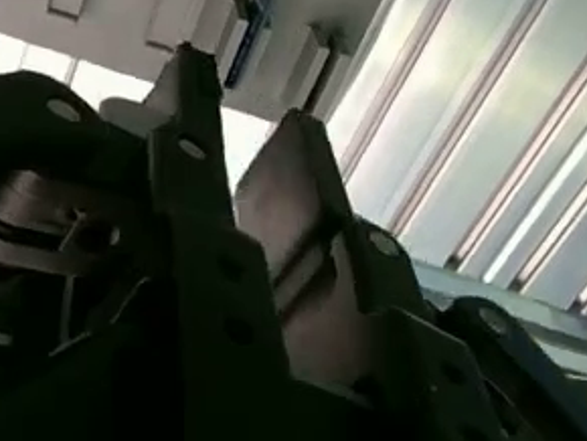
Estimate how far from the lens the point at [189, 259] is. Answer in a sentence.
Relative to the camera, the point at [189, 259] sits at a depth of 9.3 centimetres.

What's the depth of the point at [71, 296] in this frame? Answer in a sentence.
Along the camera's viewing axis, the point at [71, 296] is 10.6 centimetres out.

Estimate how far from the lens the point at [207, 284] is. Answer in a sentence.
The z-distance from the camera to the point at [207, 284] is 9.2 centimetres.

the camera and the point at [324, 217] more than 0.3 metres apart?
No

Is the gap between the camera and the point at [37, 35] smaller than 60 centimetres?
Yes

